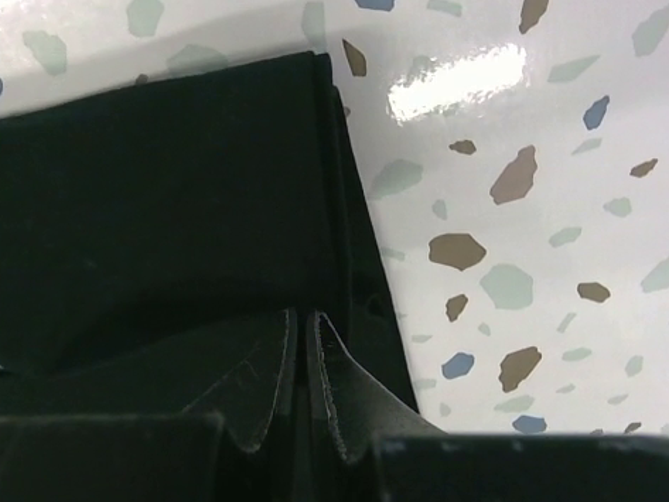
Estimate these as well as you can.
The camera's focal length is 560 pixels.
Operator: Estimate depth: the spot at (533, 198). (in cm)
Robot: 20.0 centimetres
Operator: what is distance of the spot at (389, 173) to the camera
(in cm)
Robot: 19.5 centimetres
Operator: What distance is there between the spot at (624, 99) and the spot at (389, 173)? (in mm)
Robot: 78 millimetres
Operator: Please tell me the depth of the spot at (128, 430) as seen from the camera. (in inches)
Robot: 1.3 inches
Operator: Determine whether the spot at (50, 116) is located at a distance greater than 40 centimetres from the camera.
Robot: no
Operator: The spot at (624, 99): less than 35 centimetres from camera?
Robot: yes
